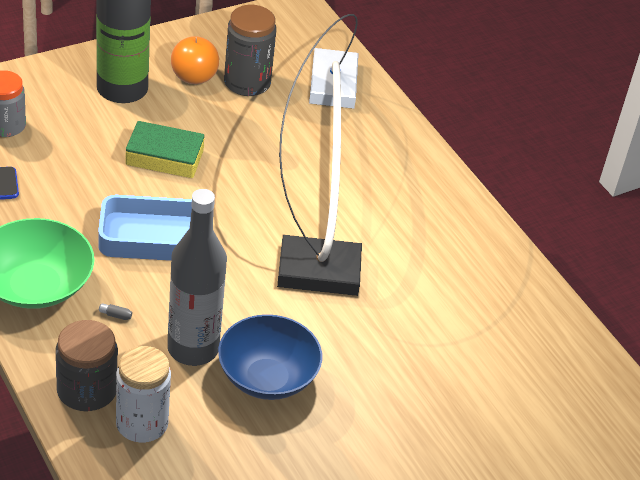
Query: Need depth of the jar @ column 143, row 394 from the camera. Use meters. Answer in a sentence.
Result: The z-distance from the camera to the jar @ column 143, row 394 is 2.01 m.
Query: Need depth of the tray @ column 142, row 226 from the camera. Use meters. Answer in a sentence.
Result: The z-distance from the camera to the tray @ column 142, row 226 is 2.38 m.
Query: Need depth of the bowl @ column 270, row 356 from the camera. Use meters. Answer in a sentence.
Result: The z-distance from the camera to the bowl @ column 270, row 356 is 2.22 m.
Query: Need depth of the plug @ column 115, row 311 from the camera. Use meters. Answer in a sentence.
Result: The z-distance from the camera to the plug @ column 115, row 311 is 2.23 m.
Query: Need depth of the surface at column 338, row 463 from the camera. Use meters. Answer in a sentence.
Result: The z-distance from the camera to the surface at column 338, row 463 is 2.10 m.
Query: Need depth of the surface at column 58, row 372 from the camera. Use meters. Answer in a sentence.
Result: The z-distance from the camera to the surface at column 58, row 372 is 2.08 m.
Query: How much farther off is the surface at column 265, row 15 than the surface at column 281, row 319? Use meters. Answer in a sentence.
Result: The range offset of the surface at column 265, row 15 beyond the surface at column 281, row 319 is 0.35 m.
